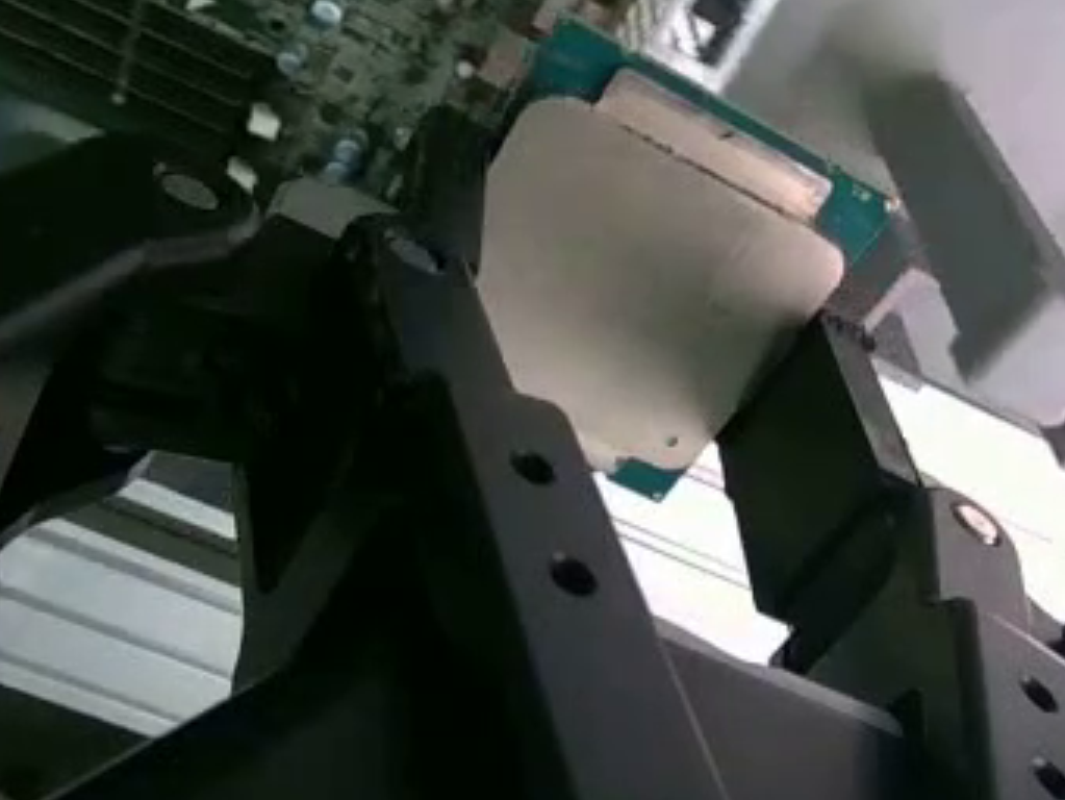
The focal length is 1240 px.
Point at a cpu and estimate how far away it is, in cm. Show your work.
Position in the image: (648, 279)
Edge pixels: (485, 183), (776, 354)
Size in the image = √((776 − 485)² + (354 − 183)²) = 338 px
True size ≈ 4.2 cm
Depth = focal length × true size ÷ size in the image = 1240 × 4.2 ÷ 338 = 15.4 cm
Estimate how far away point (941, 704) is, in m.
0.094
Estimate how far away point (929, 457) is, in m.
0.473
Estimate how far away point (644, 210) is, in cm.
14.2
